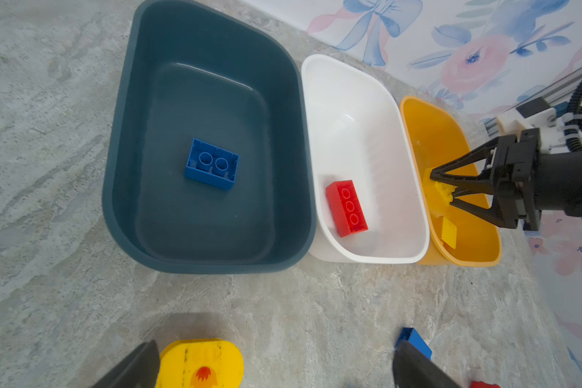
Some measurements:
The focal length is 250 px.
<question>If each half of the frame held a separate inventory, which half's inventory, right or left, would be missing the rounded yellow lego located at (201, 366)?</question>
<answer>right</answer>
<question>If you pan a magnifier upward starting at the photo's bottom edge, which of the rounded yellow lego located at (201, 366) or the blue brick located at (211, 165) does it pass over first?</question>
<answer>the rounded yellow lego</answer>
